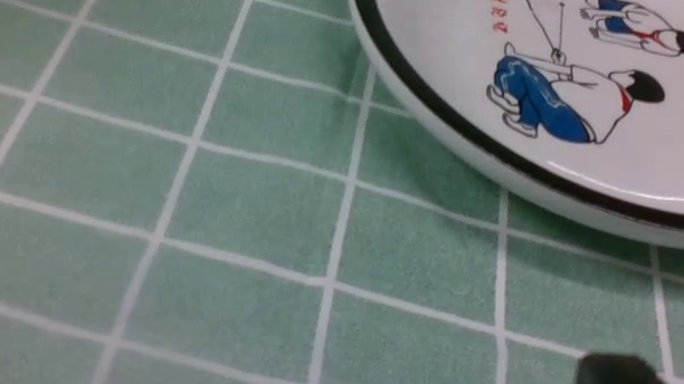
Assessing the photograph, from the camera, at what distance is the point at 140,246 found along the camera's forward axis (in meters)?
0.27

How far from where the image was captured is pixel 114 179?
282 mm

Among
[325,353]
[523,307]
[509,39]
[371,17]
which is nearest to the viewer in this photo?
[325,353]

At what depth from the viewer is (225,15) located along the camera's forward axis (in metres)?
0.34

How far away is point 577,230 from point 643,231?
2.7 cm

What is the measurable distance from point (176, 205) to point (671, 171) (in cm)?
16.0

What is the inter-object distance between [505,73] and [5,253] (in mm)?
177

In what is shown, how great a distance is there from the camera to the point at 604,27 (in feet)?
1.24

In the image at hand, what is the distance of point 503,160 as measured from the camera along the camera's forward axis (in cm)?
28.9

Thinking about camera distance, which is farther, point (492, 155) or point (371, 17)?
point (371, 17)

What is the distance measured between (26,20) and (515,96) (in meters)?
0.16

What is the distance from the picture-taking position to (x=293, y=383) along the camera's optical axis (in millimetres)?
249

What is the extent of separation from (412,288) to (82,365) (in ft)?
0.30

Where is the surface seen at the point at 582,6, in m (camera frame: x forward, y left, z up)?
(0.385, -0.092, 0.071)

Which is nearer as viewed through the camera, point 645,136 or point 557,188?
point 557,188

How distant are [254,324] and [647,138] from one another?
156mm

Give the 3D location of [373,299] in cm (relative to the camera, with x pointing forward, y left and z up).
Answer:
(27.3, -0.9, -2.9)

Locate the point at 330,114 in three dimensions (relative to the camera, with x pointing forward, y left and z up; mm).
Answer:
(321, 4, 25)

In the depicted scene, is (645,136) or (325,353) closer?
(325,353)

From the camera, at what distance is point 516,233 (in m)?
0.30

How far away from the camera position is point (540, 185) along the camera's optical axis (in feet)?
0.94

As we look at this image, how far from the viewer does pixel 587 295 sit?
0.959 ft

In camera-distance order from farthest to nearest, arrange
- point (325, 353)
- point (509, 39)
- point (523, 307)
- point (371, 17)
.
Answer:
point (509, 39)
point (371, 17)
point (523, 307)
point (325, 353)
